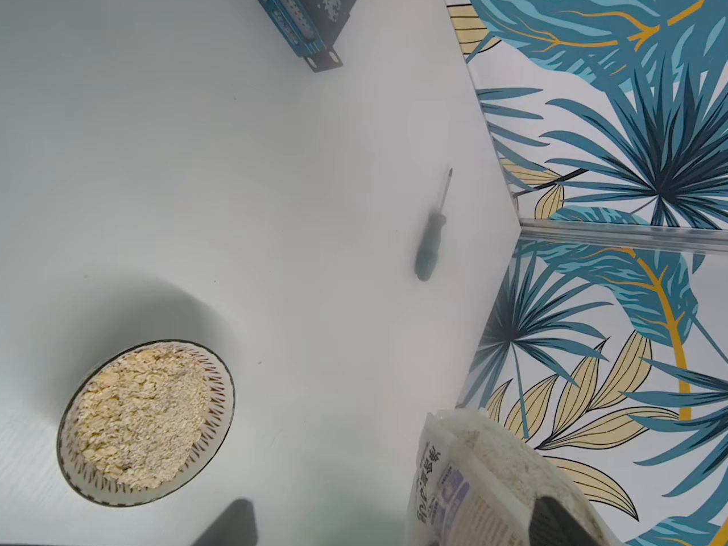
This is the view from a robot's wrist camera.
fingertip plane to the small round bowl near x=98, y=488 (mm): 114
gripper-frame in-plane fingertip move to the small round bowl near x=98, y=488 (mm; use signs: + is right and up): -199, -138
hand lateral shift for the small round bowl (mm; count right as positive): -199
